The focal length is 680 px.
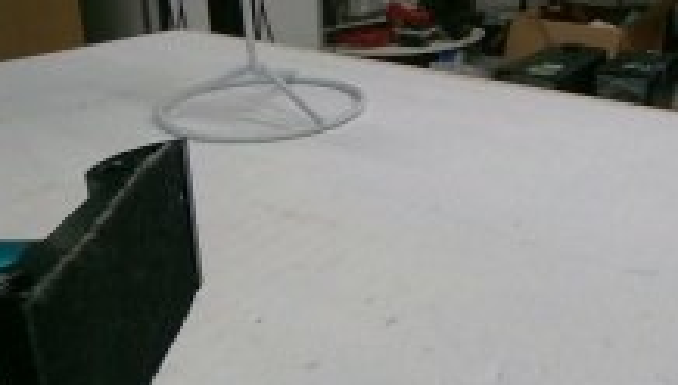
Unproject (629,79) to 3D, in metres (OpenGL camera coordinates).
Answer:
(0.749, 0.292, -1.666)

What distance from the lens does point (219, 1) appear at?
1.61 meters

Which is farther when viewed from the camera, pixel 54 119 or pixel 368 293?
pixel 54 119

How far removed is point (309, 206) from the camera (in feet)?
1.04

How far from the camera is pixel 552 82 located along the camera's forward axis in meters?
1.59

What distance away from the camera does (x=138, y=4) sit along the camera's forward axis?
229.9 centimetres

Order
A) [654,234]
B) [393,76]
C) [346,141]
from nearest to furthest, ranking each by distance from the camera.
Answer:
[654,234], [346,141], [393,76]

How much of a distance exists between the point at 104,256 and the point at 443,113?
375 mm

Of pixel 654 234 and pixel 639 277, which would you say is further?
pixel 654 234

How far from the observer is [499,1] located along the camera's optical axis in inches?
134.64

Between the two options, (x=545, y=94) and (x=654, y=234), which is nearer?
(x=654, y=234)

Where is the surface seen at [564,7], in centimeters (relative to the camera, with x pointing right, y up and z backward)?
(97.6, 80.0, -280.4)

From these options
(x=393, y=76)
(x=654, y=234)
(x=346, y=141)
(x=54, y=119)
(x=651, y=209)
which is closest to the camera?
(x=654, y=234)

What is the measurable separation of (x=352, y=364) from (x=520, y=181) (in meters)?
0.16

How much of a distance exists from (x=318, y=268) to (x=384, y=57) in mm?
2828

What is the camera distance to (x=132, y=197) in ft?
0.28

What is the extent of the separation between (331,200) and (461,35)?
301.0 centimetres

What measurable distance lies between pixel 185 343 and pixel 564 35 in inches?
101.72

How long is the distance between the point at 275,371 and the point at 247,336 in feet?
0.07

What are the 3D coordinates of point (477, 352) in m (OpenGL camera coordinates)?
(0.044, -0.050, -0.213)

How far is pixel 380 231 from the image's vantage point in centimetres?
29.0

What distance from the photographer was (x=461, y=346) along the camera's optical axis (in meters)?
0.22

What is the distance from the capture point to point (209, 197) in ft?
1.09
